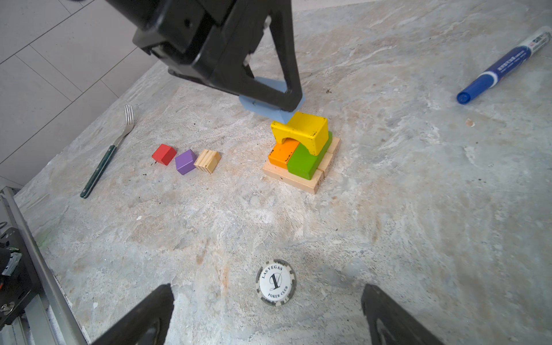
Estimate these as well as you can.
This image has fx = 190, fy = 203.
- Rotating the picture 90 degrees counterclockwise, which would sit farther right, the poker chip near (277, 283) or the red cube near (164, 155)?
- The poker chip
- If this photo were mirrored left-to-right, would the poker chip near (277, 283) then appear to the left of the red cube near (164, 155)?
- Yes
- In a mirror-image copy of this photo, is the poker chip near (277, 283) to the right or left of the red cube near (164, 155)?
- Left
- With depth measured from the camera, does `depth(the red cube near (164, 155)) > depth(the blue block near (284, 118))` hold?
- Yes
- Which of the red cube near (164, 155) or the poker chip near (277, 283) survives longer if the picture is cropped downward from its top?
- The poker chip
